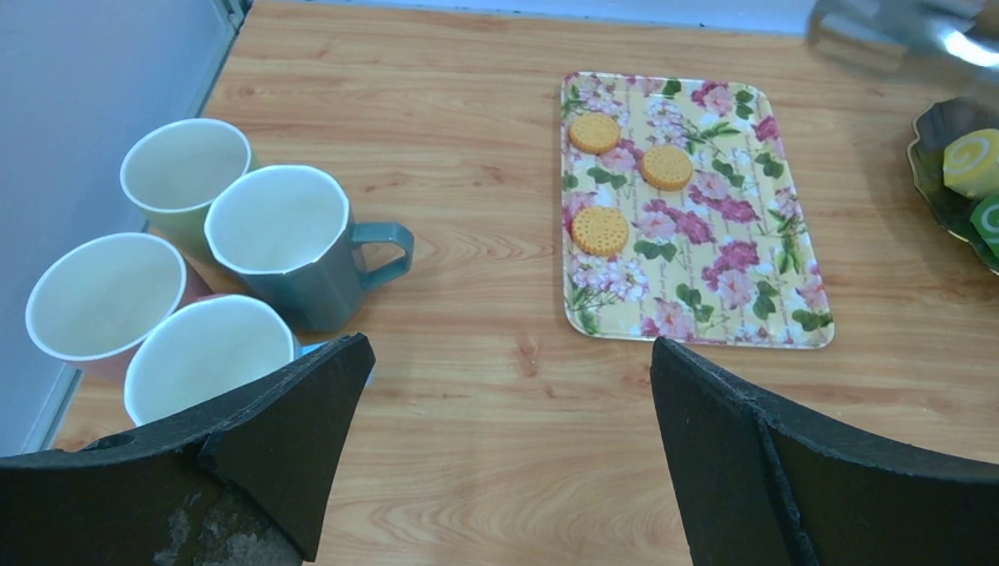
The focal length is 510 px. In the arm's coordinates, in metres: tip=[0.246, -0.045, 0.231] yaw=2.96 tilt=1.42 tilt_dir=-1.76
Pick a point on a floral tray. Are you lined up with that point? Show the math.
Floral tray: pixel (713, 277)
Where the gripper would land if lowered straight down: (494, 483)
Error right in the image ≈ 0.179 m
Error up in the image ≈ 0.163 m
Image right, in the arm's axes = (cos(yaw), sin(yaw)) = (cos(2.96), sin(2.96)) = (-0.984, 0.181)
Image up, in the arm's axes = (-sin(yaw), cos(yaw)) = (-0.181, -0.984)
Move = error right × image right + error up × image up = 0.179 × (-0.984, 0.181) + 0.163 × (-0.181, -0.984) = (-0.206, -0.128) m
New position = tip + move = (0.246, -0.045) + (-0.206, -0.128) = (0.040, -0.173) m
Distance to move = √((-0.206)² + (-0.128)²) = 0.243 m
Lined up (within 0.02 m)? 0.243 ≥ 0.02, so no
